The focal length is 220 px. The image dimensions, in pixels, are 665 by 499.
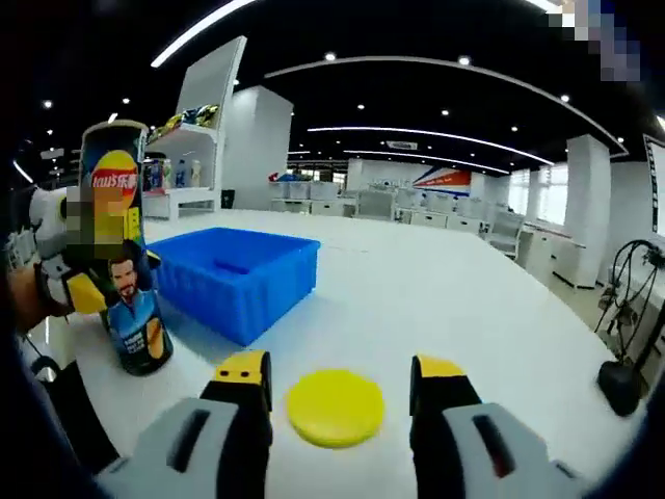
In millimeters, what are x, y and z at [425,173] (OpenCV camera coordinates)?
(2100, -1980, 5119)

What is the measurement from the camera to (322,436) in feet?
0.327

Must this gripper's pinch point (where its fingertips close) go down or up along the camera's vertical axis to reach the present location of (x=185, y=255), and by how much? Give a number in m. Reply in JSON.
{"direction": "up", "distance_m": 0.047}

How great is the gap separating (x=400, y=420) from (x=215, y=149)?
1.459 meters

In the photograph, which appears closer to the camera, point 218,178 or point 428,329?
point 428,329

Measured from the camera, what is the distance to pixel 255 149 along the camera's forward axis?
2665 mm

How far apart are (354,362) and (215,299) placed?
13.8cm

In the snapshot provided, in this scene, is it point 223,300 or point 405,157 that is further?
point 405,157

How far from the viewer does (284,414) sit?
0.117m

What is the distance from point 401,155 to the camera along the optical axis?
503.2 cm

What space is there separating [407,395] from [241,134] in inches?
128.97

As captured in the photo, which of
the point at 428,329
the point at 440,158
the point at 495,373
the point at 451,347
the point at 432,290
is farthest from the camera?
the point at 440,158

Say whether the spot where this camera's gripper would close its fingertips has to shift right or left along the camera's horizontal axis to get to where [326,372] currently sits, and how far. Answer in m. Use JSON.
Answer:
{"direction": "left", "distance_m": 0.025}

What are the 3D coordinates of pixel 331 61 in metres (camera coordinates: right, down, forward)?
(-0.152, -2.457, 2.072)

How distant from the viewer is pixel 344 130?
489.0 centimetres

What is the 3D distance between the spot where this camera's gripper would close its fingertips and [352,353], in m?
0.076

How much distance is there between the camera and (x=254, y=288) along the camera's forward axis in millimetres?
178

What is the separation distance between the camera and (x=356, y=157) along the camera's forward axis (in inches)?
202.32

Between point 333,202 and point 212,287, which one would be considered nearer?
point 212,287

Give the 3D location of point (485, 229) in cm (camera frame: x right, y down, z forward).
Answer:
(161.7, -23.9, 211.6)

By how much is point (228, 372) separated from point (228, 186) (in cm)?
315.1

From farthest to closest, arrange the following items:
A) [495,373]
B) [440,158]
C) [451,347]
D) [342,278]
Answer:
[440,158] → [342,278] → [451,347] → [495,373]

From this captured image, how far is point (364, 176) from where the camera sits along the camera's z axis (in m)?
5.324

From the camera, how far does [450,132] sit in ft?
13.524

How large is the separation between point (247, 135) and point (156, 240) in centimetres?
261.6

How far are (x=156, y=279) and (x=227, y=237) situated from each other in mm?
154

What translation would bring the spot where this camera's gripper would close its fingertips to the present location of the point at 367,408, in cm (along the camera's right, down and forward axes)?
(0.5, 5.4, -0.4)
